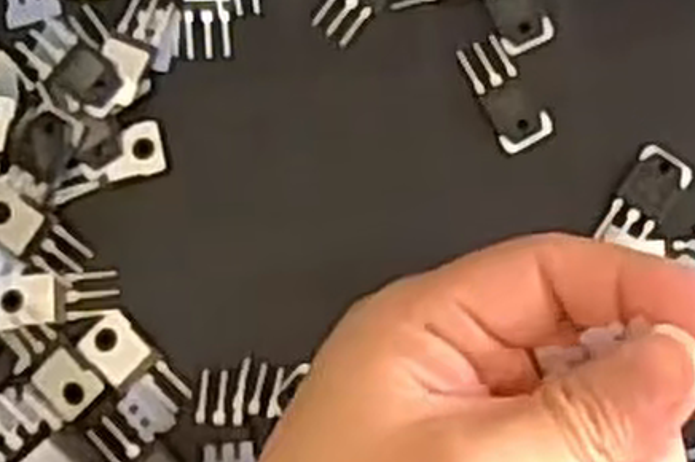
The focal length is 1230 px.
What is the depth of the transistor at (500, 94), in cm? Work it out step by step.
Edges: (479, 40), (534, 149)
Real size ≈ 3.6 cm
Apparent size = √((534 − 479)² + (149 − 40)²) = 122 px
Depth = focal length × real size ÷ apparent size = 1230 × 3.6 ÷ 122 = 36.3 cm
